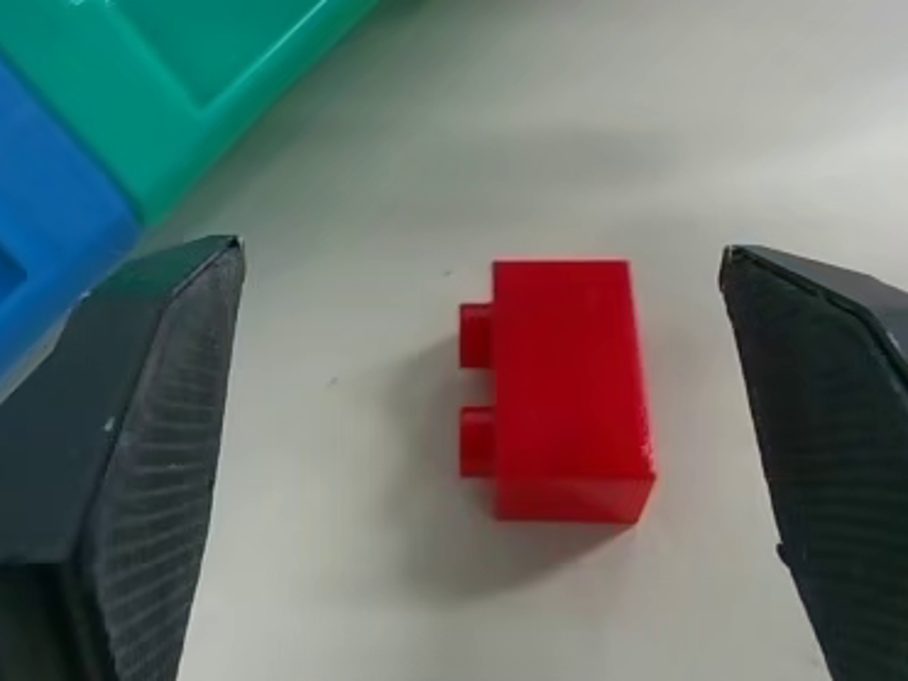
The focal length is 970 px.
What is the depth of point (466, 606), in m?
0.125
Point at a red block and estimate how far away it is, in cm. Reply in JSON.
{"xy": [564, 390], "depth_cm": 12.3}
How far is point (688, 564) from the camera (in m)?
0.125
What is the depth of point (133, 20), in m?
0.132
